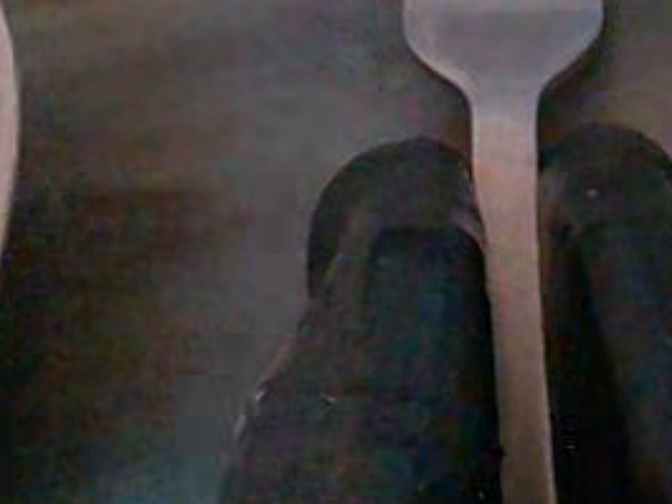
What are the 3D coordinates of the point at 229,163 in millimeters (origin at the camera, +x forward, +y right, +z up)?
(111, -12, 10)

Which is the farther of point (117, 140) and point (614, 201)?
point (117, 140)

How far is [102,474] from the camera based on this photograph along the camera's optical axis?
98 millimetres

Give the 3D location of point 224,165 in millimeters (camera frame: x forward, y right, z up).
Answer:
(111, -12, 10)

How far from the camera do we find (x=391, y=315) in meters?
0.071

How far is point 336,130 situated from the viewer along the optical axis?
10.8 centimetres

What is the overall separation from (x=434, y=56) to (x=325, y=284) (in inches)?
1.49

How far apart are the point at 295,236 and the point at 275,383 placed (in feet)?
0.103

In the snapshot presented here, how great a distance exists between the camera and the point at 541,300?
0.307 feet

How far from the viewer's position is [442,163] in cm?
10.1

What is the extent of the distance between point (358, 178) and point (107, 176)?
33 millimetres

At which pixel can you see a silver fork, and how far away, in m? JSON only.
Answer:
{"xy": [503, 11], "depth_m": 0.112}

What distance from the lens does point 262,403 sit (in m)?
0.070

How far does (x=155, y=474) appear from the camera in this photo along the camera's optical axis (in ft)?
0.312

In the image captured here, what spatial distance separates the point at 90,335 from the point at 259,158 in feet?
0.081

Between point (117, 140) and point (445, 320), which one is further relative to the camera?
point (117, 140)

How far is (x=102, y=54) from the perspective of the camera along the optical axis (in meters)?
0.127
